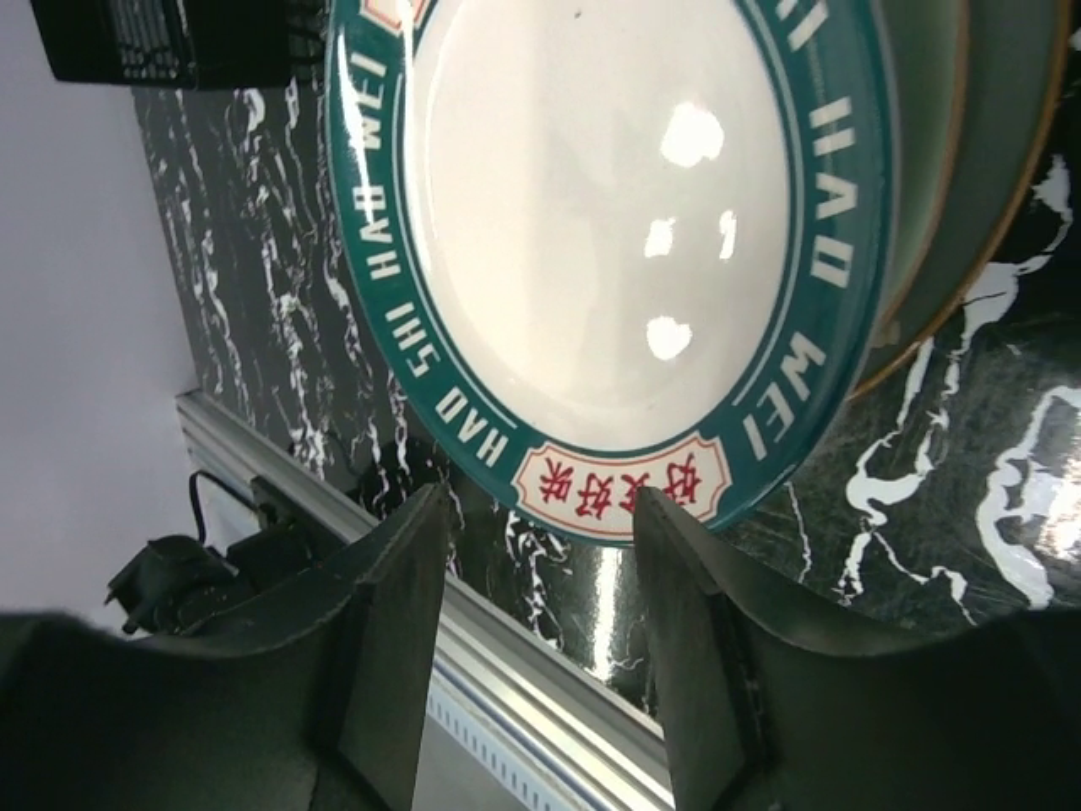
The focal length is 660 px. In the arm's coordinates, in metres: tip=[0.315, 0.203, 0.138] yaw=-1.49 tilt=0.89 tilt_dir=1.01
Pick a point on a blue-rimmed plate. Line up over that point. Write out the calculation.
Blue-rimmed plate: at (617, 210)
Where the gripper would land: (673, 430)
Gap right in the picture ≈ -0.033 m
Gap up in the picture ≈ 0.057 m
Picture right, in the arm's axes = (cos(yaw), sin(yaw)) = (cos(-1.49), sin(-1.49)) = (0.081, -0.997)
Picture up, in the arm's axes = (-sin(yaw), cos(yaw)) = (0.997, 0.081)
Move = gap right · picture right + gap up · picture up = -0.033 · (0.081, -0.997) + 0.057 · (0.997, 0.081) = (0.054, 0.038) m
New position = tip + move = (0.315, 0.203) + (0.054, 0.038) = (0.369, 0.241) m
Distance to move = √(0.054² + 0.038²) = 0.066 m
Lined up before the move (within 0.02 m)? 0.066 ≥ 0.02, so no
